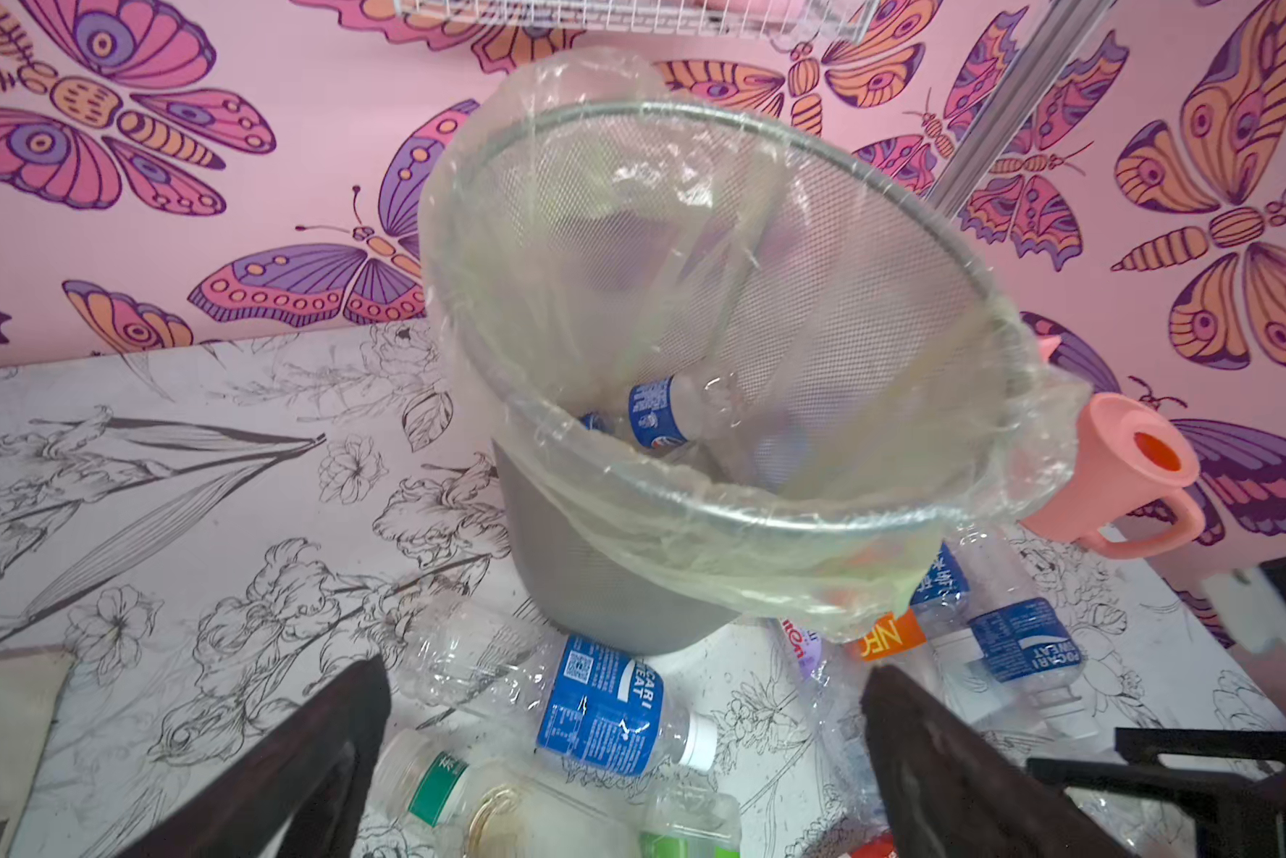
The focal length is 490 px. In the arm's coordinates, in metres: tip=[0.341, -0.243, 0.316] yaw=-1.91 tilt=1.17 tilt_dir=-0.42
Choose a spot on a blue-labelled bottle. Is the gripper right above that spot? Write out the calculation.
Blue-labelled bottle: at (601, 704)
Where the gripper would land: (549, 799)
Offset right in the image ≈ 0.025 m
Offset up in the image ≈ 0.042 m
Image right, in the arm's axes = (cos(yaw), sin(yaw)) = (cos(-1.91), sin(-1.91)) = (-0.333, -0.943)
Image up, in the arm's axes = (-sin(yaw), cos(yaw)) = (0.943, -0.333)
Move = offset right × image right + offset up × image up = 0.025 × (-0.333, -0.943) + 0.042 × (0.943, -0.333) = (0.031, -0.038) m
New position = tip + move = (0.341, -0.243) + (0.031, -0.038) = (0.372, -0.281) m
Length of the move = √(0.031² + (-0.038)²) = 0.049 m
Lined up (within 0.02 m)? 0.049 ≥ 0.02, so no
